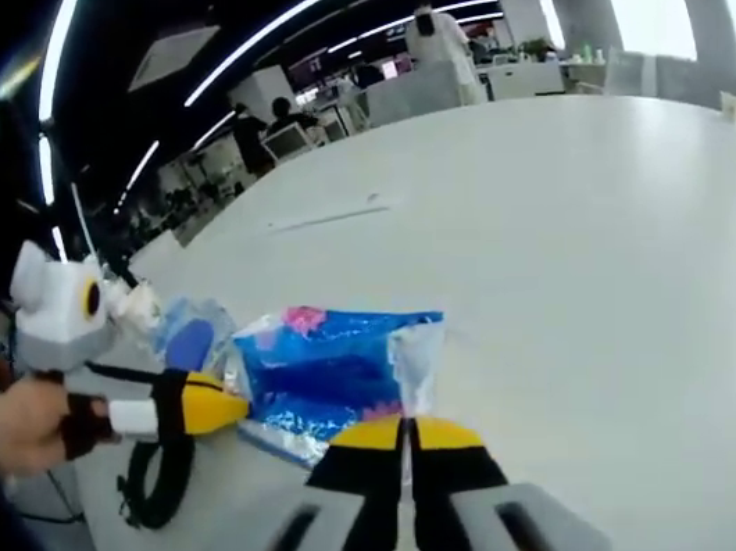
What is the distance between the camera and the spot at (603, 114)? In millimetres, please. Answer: about 357 millimetres
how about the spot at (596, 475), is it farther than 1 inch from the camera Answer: yes
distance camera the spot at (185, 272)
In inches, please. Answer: about 21.8 inches
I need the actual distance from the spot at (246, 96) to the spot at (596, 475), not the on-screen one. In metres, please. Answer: about 6.235 metres
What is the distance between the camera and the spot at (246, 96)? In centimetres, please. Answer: about 452.2 centimetres
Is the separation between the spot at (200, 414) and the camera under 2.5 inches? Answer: no
